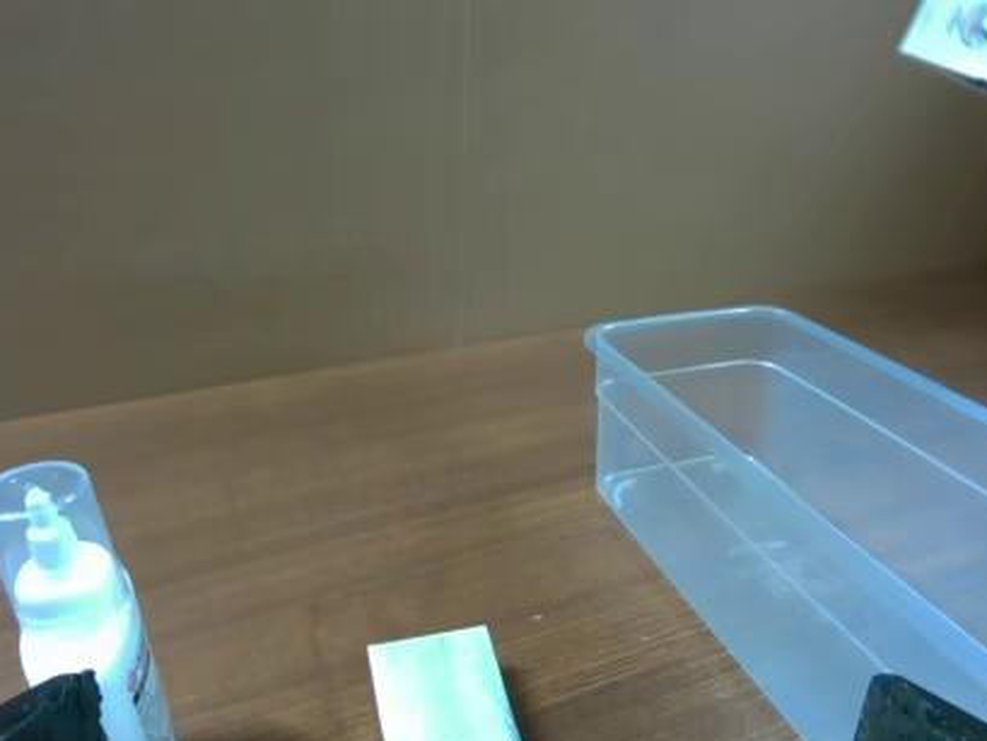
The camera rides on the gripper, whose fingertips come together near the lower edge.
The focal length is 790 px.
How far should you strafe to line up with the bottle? Roughly 12.0 centimetres left for the bottle.
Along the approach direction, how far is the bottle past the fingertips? 10.8 centimetres or so.
